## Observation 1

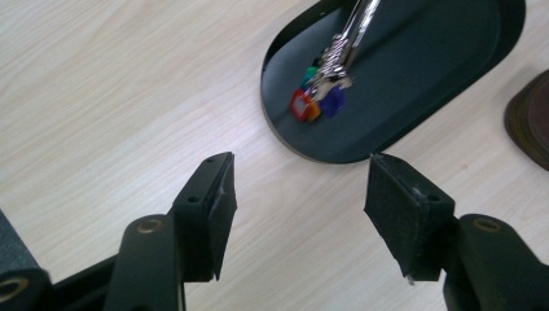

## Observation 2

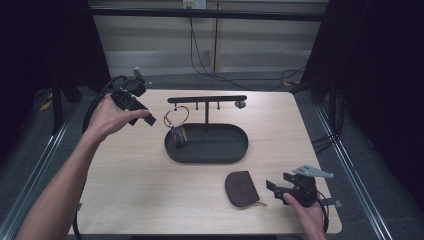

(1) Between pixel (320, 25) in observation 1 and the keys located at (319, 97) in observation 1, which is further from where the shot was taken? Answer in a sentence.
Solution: Pixel (320, 25) in observation 1 lies farther out.
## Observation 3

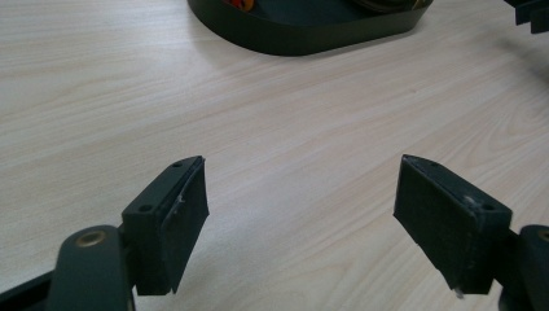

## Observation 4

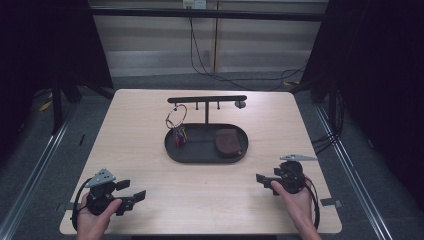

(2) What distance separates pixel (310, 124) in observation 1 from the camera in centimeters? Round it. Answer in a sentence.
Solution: I'd estimate 29 cm.
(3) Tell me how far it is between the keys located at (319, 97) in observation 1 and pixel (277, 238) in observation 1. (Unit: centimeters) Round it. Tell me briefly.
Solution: Around 15 cm, point to point.
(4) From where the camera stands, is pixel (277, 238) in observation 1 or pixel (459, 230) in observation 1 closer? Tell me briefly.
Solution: Pixel (459, 230) in observation 1, it seems.
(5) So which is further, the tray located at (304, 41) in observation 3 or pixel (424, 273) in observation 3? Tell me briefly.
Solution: The tray located at (304, 41) in observation 3, by depth.
